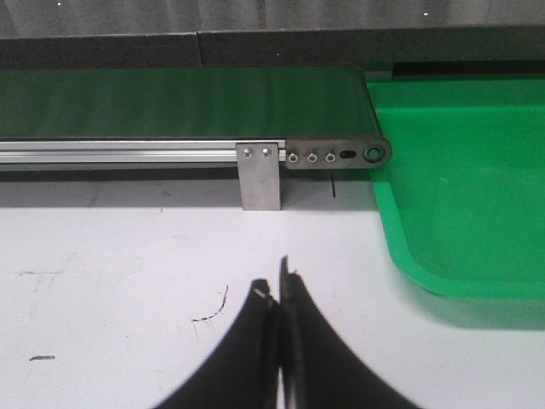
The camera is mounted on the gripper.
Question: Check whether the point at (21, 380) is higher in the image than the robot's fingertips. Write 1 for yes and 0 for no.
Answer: 0.

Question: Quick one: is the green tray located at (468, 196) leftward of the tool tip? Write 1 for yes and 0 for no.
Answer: 0

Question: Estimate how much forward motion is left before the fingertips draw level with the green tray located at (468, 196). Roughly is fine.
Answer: ~25 centimetres.

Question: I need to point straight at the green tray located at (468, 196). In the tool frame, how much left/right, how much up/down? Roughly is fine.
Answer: Right by 17 centimetres and down by 6 centimetres.

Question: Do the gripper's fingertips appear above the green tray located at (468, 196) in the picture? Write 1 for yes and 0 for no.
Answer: 0.

